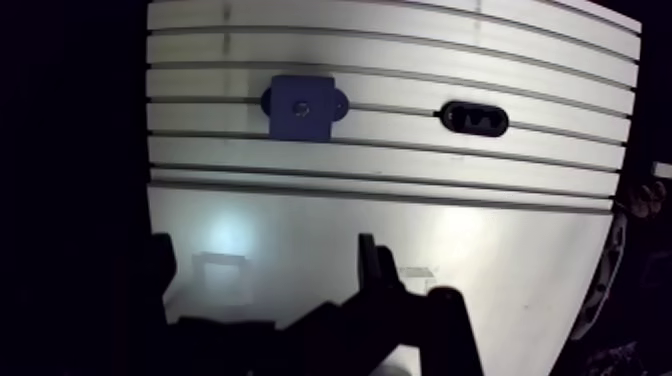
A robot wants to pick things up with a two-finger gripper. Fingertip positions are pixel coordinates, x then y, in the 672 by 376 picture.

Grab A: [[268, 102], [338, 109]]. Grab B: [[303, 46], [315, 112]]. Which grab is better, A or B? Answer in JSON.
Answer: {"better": "A", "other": "finger_hits_object"}

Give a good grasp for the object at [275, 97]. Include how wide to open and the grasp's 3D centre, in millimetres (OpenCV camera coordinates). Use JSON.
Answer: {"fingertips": [[268, 105], [339, 108]], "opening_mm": 90, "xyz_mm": [-35, -115, 472]}

